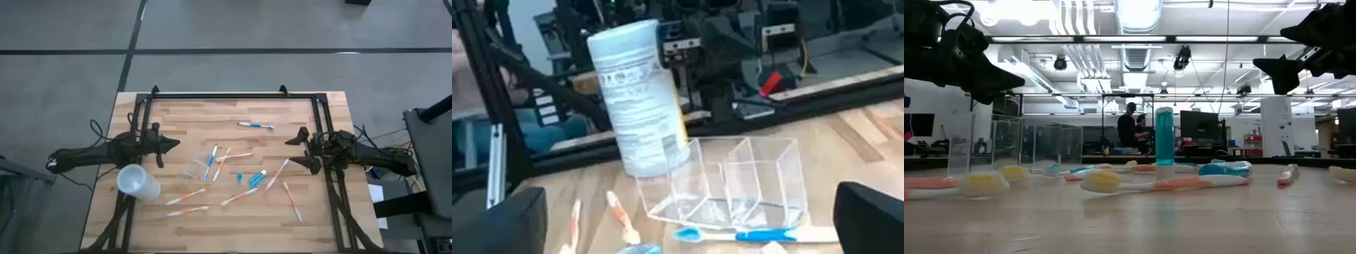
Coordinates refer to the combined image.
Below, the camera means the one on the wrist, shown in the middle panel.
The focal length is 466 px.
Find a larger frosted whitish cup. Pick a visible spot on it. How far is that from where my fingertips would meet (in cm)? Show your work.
Where the fingertips would meet: pixel (702, 208), depth ≈ 10.9 cm
Larger frosted whitish cup: pixel (639, 99), depth ≈ 63.9 cm
Ahead = object depth − fingertip depth = 63.9 − 10.9 = 53.0 cm
Right of the fingertips ≈ -3.5 cm
Down from the fingertips ≈ -5.9 cm
Straight-line distance = √(ahead² + right² + down²) = √(53.0² + (-3.5)² + (-5.9)²) = 53.4 cm
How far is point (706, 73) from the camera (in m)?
0.730
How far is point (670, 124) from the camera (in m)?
0.664
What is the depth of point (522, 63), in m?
0.759
